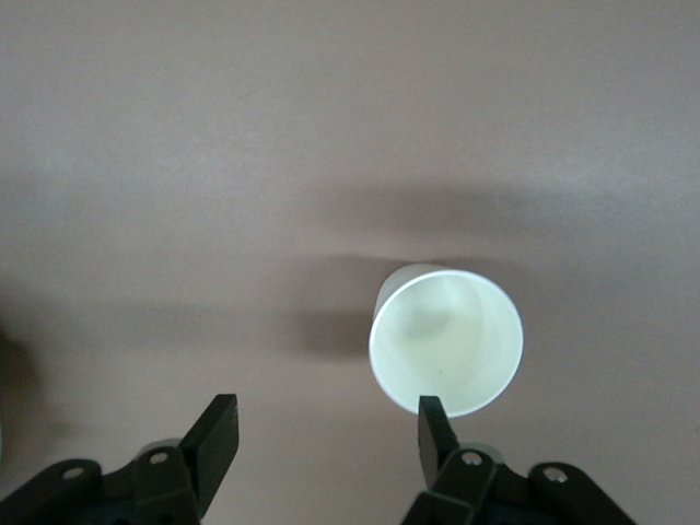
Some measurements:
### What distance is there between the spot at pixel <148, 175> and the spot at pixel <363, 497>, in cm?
about 27.5 cm

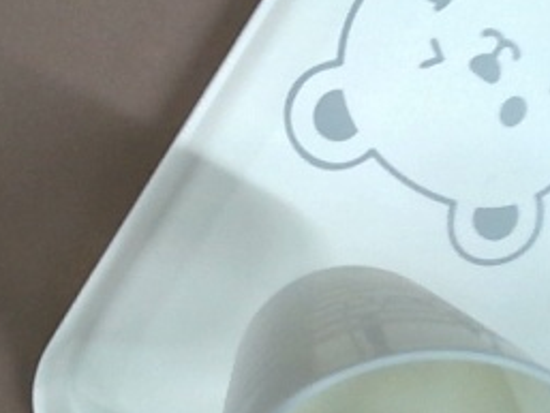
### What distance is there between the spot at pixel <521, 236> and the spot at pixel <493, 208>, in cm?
about 1.4 cm

